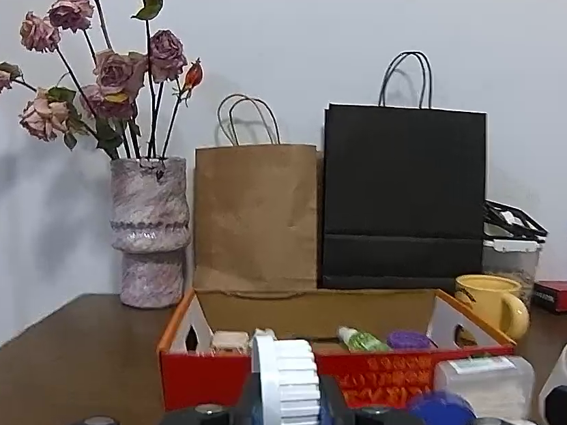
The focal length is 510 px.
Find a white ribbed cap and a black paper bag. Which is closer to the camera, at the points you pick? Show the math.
White ribbed cap: pixel (286, 368), depth ≈ 13.9 cm
Black paper bag: pixel (404, 174), depth ≈ 74.9 cm
Comparison: 13.9 < 74.9
Closer: white ribbed cap
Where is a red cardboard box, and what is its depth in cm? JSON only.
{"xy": [370, 377], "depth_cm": 43.3}
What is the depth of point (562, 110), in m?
0.826
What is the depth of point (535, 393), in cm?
49.1
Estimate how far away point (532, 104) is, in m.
0.827
